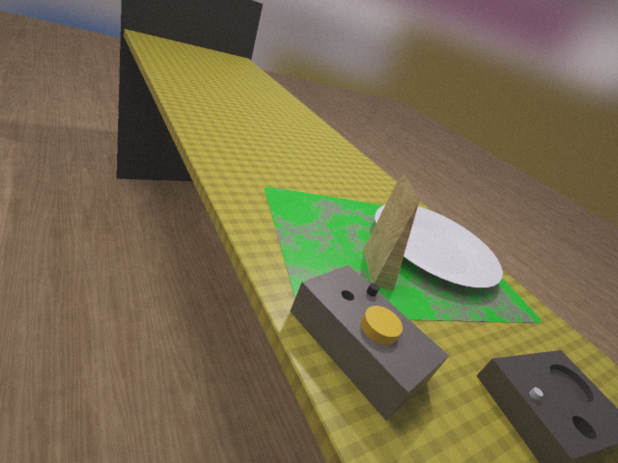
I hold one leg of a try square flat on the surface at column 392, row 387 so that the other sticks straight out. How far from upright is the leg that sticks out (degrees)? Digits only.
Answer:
90
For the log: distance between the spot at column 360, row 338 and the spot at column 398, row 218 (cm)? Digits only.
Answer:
20
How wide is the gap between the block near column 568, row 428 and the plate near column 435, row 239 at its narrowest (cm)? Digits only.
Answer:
13
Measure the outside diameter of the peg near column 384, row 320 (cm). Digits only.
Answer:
4
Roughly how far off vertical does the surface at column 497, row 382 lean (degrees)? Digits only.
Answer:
0
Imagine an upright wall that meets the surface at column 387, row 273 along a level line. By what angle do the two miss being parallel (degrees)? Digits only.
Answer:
0
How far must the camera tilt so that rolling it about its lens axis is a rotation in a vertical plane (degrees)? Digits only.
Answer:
31
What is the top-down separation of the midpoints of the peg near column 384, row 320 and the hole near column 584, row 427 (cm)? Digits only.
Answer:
25
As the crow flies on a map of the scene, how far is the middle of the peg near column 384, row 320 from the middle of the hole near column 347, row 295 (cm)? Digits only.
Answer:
5
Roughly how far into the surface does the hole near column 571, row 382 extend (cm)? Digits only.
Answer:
1
